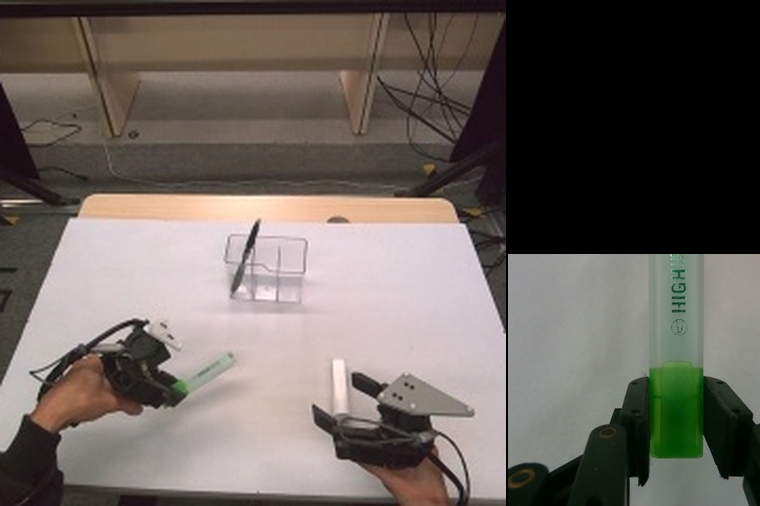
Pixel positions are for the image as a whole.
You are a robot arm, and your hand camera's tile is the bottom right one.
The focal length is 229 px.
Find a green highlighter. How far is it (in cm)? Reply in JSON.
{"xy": [676, 359], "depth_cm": 8.6}
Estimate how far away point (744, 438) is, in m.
0.07
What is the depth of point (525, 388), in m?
0.14
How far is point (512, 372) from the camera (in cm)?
13.9
